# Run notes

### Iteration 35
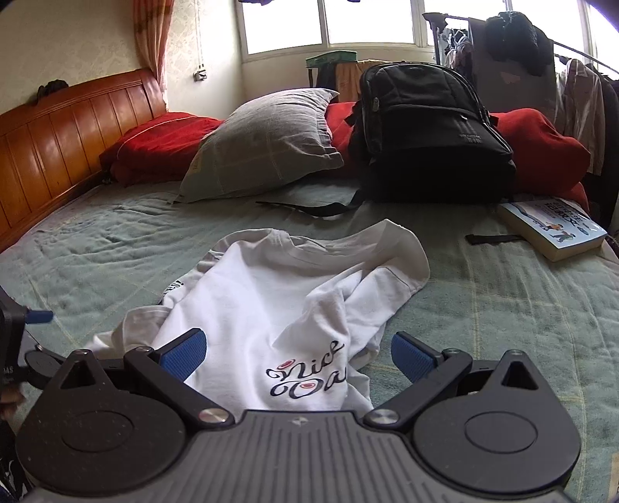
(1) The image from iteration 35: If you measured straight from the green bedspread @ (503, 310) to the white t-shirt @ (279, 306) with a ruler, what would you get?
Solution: about 28.7 cm
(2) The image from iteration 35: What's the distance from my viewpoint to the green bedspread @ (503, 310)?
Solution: about 29.4 cm

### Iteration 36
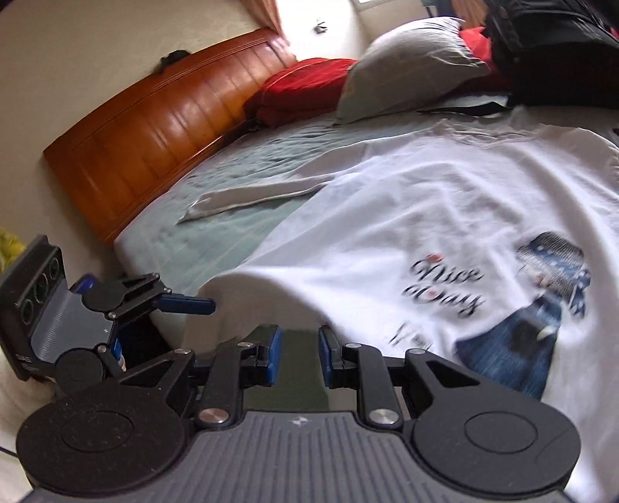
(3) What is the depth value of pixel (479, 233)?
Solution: about 21.9 cm
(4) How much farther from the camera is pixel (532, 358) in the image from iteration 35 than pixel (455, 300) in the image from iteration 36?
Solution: 4.2 cm
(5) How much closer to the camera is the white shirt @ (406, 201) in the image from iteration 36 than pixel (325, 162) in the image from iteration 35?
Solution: 29.4 cm
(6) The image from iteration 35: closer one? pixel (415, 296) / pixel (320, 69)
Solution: pixel (415, 296)
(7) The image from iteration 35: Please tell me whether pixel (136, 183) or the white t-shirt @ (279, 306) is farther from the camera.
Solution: pixel (136, 183)
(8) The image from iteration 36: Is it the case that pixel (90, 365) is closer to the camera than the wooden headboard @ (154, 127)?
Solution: yes
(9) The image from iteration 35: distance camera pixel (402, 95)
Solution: about 48.8 cm
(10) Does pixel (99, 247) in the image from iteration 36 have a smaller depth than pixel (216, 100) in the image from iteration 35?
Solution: yes
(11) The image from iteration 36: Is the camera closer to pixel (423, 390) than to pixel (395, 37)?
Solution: yes
